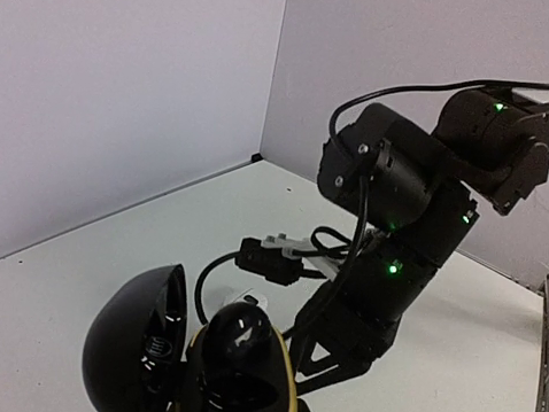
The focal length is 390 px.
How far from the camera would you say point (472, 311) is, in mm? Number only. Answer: 567
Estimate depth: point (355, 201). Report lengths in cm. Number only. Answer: 22.3
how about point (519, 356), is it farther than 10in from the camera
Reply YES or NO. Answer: YES.
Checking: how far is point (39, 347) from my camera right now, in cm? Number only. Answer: 35.8
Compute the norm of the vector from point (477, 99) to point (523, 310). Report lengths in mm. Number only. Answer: 531
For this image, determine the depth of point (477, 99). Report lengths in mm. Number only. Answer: 243
